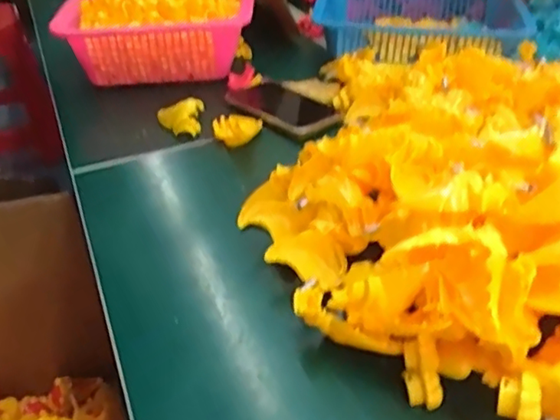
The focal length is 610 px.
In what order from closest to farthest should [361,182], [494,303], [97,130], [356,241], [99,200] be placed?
[494,303], [356,241], [361,182], [99,200], [97,130]

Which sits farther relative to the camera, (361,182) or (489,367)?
(361,182)

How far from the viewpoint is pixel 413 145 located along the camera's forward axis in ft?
1.643

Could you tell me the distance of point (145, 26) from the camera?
74.3 cm

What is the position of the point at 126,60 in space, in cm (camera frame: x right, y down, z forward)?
(-19.6, -19.1, 77.3)

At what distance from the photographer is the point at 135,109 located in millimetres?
838

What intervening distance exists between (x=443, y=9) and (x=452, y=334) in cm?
68.8

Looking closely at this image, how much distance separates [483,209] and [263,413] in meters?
0.256

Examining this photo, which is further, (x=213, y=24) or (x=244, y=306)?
(x=213, y=24)

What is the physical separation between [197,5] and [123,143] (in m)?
0.218

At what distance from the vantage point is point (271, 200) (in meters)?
0.556

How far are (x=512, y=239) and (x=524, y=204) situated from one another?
2.6 cm

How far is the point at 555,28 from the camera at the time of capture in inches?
32.68

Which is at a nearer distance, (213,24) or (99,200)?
(99,200)

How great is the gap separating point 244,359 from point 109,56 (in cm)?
46.9

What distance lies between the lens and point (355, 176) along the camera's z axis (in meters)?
0.522

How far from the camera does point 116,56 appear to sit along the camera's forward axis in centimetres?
77.9

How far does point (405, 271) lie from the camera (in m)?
0.396

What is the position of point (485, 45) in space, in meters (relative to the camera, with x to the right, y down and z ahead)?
(0.260, -0.208, 0.788)

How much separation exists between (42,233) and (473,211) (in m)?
0.687

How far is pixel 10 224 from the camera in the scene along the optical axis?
0.865m

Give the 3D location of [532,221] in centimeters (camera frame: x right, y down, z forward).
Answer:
(16.7, 0.8, 41.4)

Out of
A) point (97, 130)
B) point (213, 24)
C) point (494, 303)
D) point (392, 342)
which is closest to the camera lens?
point (494, 303)
